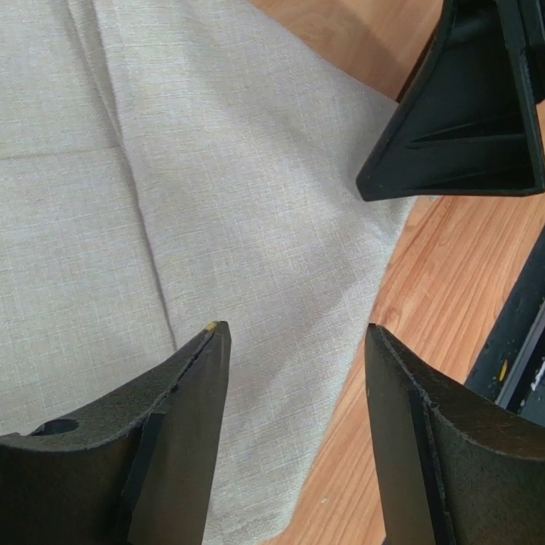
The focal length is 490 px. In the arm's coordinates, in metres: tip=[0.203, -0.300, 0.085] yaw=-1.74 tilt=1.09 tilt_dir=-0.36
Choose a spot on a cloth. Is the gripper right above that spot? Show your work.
Cloth: at (85, 156)
Spot straight below the gripper: (238, 348)
Error right in the picture ≈ -0.070 m
Error up in the picture ≈ 0.079 m
Picture right, in the arm's axes = (cos(yaw), sin(yaw)) = (cos(-1.74), sin(-1.74)) = (-0.168, -0.986)
Picture up, in the arm's axes = (-sin(yaw), cos(yaw)) = (0.986, -0.168)
Move = error right × picture right + error up × picture up = -0.070 × (-0.168, -0.986) + 0.079 × (0.986, -0.168) = (0.090, 0.056) m
New position = tip + move = (0.203, -0.300) + (0.090, 0.056) = (0.293, -0.244) m
Length of the move = √(0.090² + 0.056²) = 0.106 m
Lined up (within 0.02 m)? 0.106 ≥ 0.02, so no
